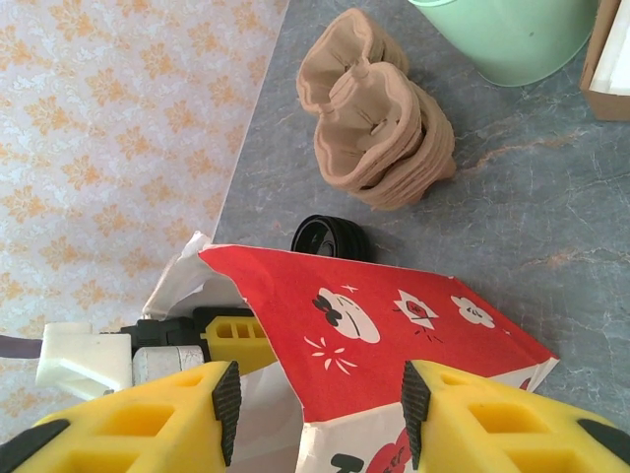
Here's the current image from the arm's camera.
The depth of the cardboard box near (608, 107) is 27.4 cm.
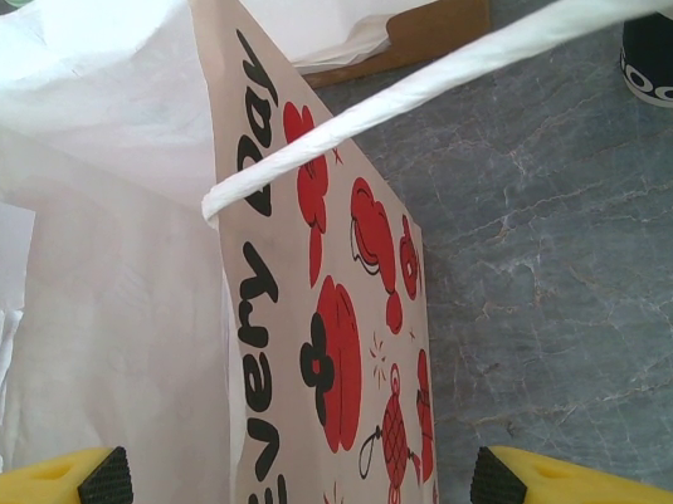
The depth of the white handle is 7.9 cm.
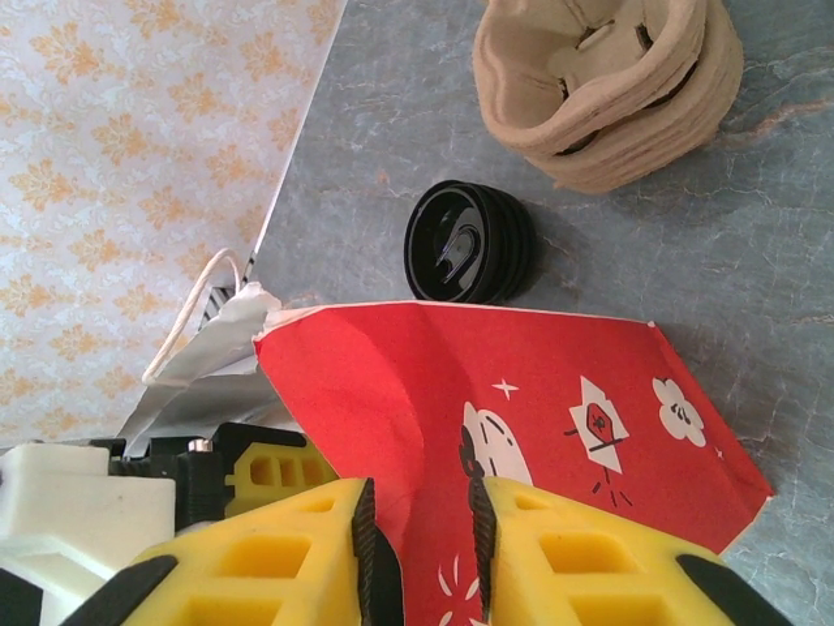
The depth of the red paper bag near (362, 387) is 11.8 cm.
